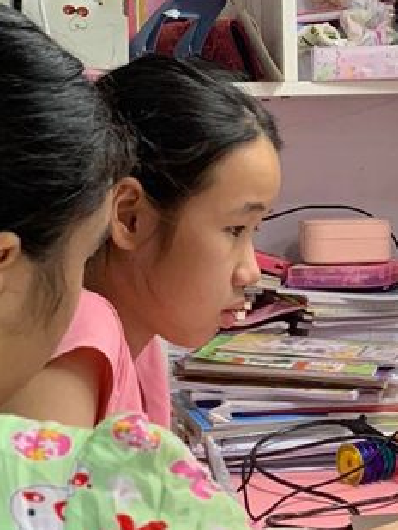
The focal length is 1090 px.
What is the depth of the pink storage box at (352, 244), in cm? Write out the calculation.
Edges: (300, 240), (392, 240)
Real size ~ 14.6 cm
Apparent size = 392 - 300 = 92 px
Depth = focal length * real size / apparent size = 1090 * 14.6 / 92 = 173.0 cm
